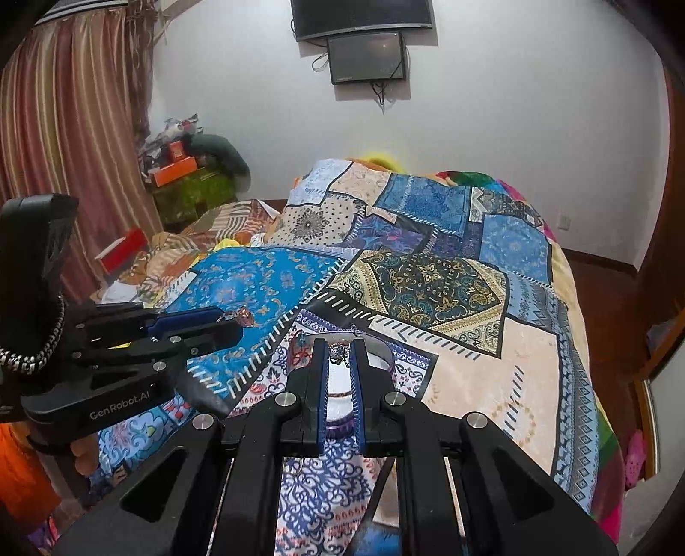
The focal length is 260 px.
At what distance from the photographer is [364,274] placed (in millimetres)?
335

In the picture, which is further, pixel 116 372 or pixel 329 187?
pixel 329 187

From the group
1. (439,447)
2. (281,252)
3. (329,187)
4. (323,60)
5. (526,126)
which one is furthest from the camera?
(323,60)

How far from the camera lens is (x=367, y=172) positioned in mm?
778

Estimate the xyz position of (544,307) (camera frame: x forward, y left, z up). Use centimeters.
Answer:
(31.3, -32.6, -3.7)

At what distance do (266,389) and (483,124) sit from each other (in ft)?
4.87

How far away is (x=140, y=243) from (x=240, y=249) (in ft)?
3.09

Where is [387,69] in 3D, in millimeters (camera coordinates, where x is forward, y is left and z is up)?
(969, -264, 1052)

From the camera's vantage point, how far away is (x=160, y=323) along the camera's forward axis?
14.6cm

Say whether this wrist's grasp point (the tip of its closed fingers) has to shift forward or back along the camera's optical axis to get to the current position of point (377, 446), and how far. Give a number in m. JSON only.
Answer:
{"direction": "back", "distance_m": 0.064}

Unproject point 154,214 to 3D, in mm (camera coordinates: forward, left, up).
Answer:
(1522, 1265, 490)

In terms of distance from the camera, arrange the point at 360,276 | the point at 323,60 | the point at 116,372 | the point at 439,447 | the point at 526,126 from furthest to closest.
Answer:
the point at 323,60
the point at 526,126
the point at 360,276
the point at 116,372
the point at 439,447

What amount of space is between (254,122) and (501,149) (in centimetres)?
148.6

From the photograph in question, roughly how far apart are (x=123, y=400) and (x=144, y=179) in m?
1.93

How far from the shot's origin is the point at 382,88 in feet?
3.60

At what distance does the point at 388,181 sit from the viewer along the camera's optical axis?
0.76 metres

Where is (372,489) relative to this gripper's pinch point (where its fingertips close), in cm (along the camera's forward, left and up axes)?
(1.9, -2.8, -11.5)

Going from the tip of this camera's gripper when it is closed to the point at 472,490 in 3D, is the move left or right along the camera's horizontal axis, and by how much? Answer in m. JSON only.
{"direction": "right", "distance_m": 0.034}

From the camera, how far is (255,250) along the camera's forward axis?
1.491 ft

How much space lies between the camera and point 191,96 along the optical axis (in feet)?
4.53

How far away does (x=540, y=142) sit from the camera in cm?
94.2

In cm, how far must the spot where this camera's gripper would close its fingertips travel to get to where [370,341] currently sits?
12.1

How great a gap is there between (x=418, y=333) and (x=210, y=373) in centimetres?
23.3

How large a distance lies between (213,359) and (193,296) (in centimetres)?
16.0

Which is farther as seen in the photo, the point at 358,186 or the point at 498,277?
the point at 358,186

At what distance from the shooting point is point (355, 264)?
377 mm

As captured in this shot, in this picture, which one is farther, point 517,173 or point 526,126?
point 517,173
